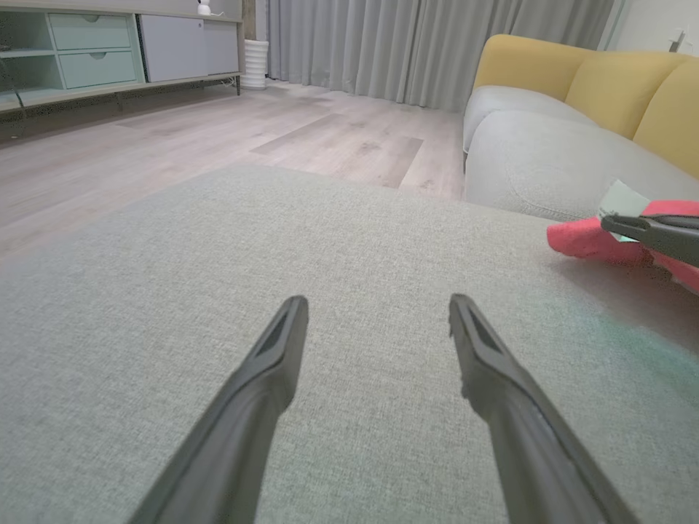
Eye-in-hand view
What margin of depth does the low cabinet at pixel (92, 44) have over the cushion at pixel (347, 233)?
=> 131 cm
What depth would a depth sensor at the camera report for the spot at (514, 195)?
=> 63 cm
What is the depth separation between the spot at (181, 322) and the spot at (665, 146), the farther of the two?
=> 86 cm
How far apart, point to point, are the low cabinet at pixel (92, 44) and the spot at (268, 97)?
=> 135 cm
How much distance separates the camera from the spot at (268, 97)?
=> 284 cm
